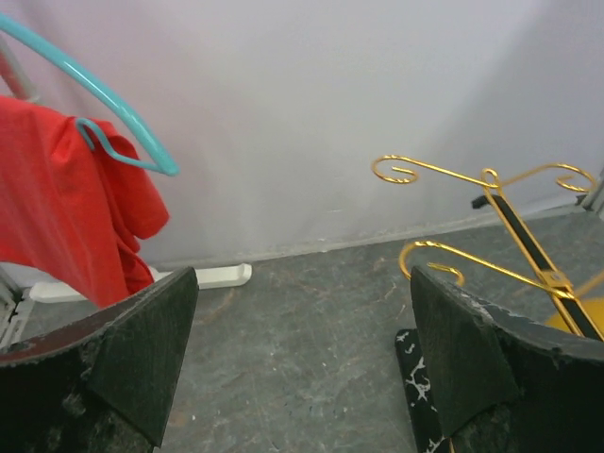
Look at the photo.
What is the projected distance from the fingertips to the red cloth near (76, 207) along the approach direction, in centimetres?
11.5 centimetres

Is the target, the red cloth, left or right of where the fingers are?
left

